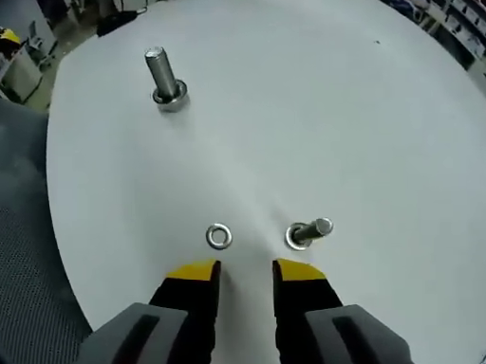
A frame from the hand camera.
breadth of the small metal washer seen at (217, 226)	19mm.
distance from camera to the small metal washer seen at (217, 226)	145mm.
